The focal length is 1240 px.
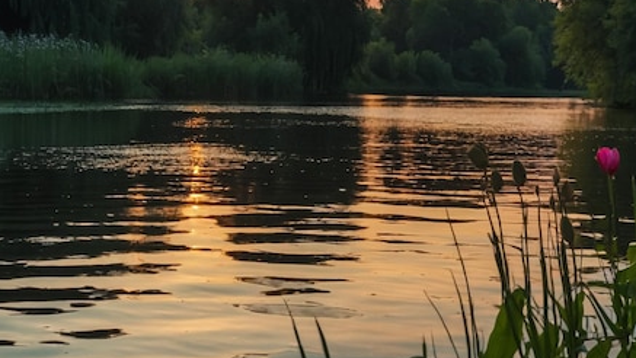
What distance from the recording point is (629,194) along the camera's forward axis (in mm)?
13239

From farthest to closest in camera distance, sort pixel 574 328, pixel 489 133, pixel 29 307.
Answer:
pixel 489 133, pixel 29 307, pixel 574 328

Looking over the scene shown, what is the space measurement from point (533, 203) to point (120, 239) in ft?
15.5

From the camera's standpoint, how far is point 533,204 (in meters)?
11.6

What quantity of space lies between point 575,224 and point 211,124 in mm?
17290

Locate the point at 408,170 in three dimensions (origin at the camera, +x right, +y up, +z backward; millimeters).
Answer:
(1166, 104, -15945)

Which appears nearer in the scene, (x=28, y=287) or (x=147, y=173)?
(x=28, y=287)

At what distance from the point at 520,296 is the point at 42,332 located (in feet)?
9.58

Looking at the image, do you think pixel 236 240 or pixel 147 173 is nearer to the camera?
pixel 236 240

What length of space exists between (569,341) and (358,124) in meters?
26.6

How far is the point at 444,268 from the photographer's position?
24.8ft

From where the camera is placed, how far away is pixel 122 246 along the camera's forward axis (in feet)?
27.7

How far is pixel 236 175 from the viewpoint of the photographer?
14646mm

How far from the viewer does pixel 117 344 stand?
5.35m

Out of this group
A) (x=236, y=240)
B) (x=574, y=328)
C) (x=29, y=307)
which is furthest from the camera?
(x=236, y=240)

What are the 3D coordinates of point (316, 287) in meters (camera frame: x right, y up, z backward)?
(-0.01, -0.60, -6.82)

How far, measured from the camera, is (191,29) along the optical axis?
68.0m

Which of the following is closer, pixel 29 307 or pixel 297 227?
pixel 29 307

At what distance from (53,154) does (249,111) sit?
18.8 meters

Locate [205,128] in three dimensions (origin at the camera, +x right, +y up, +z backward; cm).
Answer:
(-224, 100, -2482)

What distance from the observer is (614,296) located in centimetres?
345

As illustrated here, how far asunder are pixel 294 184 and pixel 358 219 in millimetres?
3371

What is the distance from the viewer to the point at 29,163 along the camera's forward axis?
15332 mm
